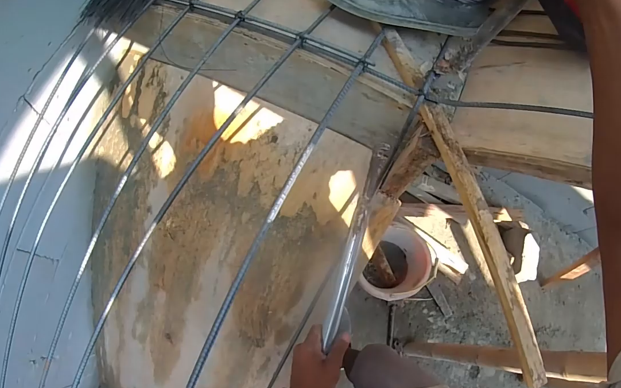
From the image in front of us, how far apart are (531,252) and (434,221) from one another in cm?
47.3

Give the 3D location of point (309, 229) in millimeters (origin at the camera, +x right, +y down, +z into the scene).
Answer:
(-1, 76, 748)

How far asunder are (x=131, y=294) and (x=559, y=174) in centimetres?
106.1

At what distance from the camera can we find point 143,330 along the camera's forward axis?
95.7 cm

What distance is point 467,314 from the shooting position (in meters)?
1.397

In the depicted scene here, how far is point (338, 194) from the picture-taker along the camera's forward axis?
70.7cm

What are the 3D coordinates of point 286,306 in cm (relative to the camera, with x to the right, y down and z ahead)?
(-6.0, 26.6, 81.1)

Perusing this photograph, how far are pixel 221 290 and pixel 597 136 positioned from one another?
81.2cm

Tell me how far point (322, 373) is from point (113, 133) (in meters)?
0.721

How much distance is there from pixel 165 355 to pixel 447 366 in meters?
1.137

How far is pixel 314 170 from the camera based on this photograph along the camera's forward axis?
706 millimetres

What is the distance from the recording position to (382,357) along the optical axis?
32.04 inches

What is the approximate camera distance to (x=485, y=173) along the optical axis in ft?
5.235

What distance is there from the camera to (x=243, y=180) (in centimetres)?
73.8

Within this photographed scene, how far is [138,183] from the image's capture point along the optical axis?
797 millimetres

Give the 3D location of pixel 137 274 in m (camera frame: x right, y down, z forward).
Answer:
(-0.484, 0.204, 0.877)

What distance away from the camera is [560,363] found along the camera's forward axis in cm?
50.2
